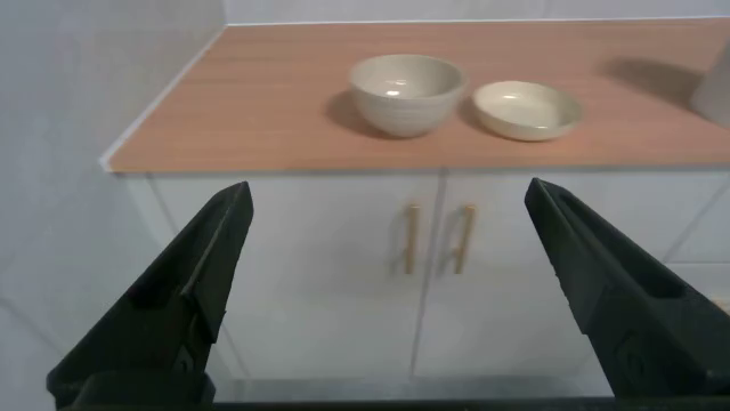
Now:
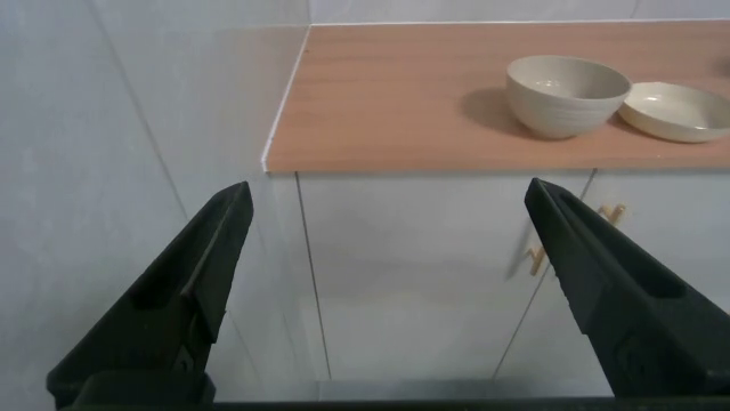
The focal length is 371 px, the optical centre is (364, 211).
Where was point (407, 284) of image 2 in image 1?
[288, 283]
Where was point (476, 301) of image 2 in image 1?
[364, 301]
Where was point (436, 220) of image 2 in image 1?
[293, 220]
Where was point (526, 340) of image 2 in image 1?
[430, 340]
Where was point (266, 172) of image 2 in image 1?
[111, 173]
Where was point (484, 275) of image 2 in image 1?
[361, 274]
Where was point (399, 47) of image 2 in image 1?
[307, 47]
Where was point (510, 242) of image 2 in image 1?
[376, 241]
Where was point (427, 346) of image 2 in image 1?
[331, 345]
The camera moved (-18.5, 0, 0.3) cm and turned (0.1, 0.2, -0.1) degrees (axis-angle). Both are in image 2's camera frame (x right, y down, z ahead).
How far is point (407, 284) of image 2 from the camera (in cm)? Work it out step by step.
Match in image 1: (288, 283)
Lens distortion: small
With the camera's turn undone = (288, 283) rotated by (-0.1, -0.2, 0.1) degrees = (286, 284)
Shift in x = 286 - 407 = -121 px
Pixels from centre = 286 - 364 = -78 px
Depth = (focal length * move right - pixels from centre * move ahead) / shift = (371 * (-18.5) - (-78) * 0.3) / (-121) = (-6863.5 - (-23.4)) / (-121) = -6840.1 / (-121) = 56.5 cm
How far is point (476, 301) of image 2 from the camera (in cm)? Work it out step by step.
Match in image 1: (364, 301)
Lens distortion: small
With the camera's turn undone = (364, 301) rotated by (-0.1, -0.2, 0.1) degrees = (363, 302)
Shift in x = 363 - 476 = -113 px
Pixels from centre = 363 - 364 = -1 px
Depth = (focal length * move right - pixels from centre * move ahead) / shift = (371 * (-18.5) - (-1) * 0.3) / (-113) = (-6863.5 - (-0.3)) / (-113) = -6863.2 / (-113) = 60.7 cm
